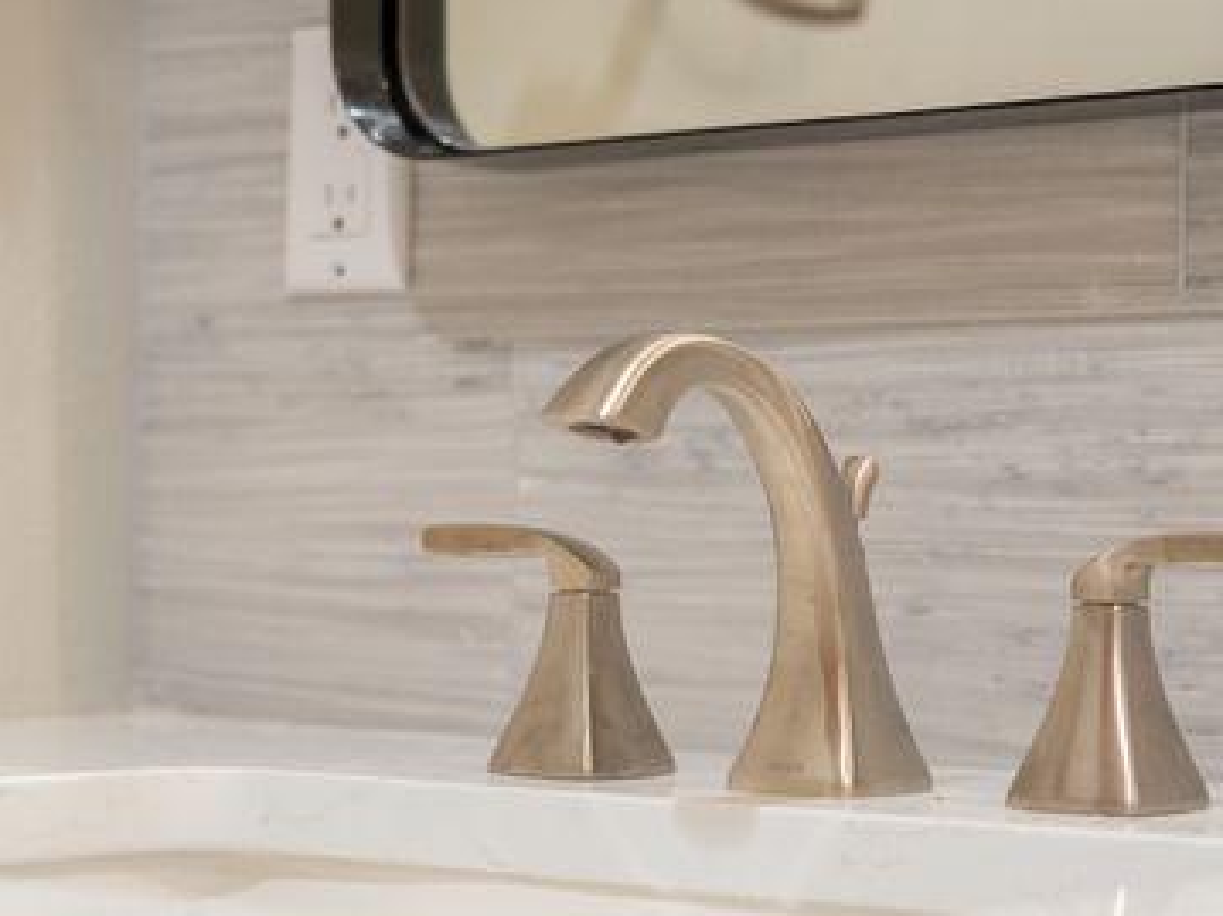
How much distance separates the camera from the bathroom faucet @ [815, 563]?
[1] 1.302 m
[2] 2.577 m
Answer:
[1] 1.302 m
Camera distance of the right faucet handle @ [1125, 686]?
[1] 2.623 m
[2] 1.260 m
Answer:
[2] 1.260 m
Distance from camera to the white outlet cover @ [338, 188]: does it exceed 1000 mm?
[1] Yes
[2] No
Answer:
[1] Yes
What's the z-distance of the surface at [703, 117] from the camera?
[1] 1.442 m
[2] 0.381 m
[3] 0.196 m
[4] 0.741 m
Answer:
[1] 1.442 m
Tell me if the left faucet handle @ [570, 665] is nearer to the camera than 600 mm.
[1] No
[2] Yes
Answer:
[1] No
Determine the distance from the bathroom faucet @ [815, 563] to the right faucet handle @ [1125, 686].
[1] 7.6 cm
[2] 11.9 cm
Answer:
[2] 11.9 cm
